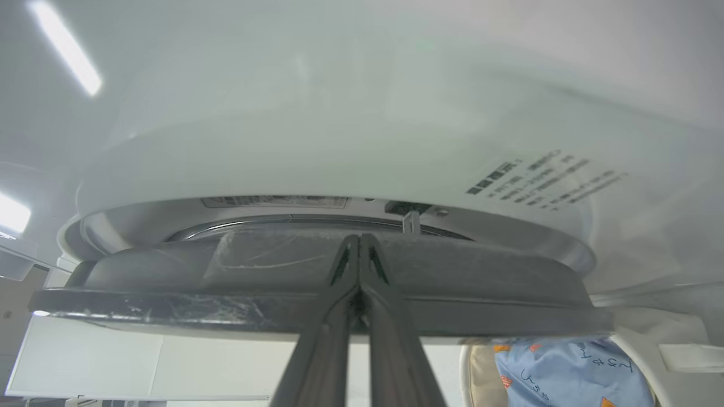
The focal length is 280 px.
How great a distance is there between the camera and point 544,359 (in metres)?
0.352

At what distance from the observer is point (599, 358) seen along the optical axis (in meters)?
0.312
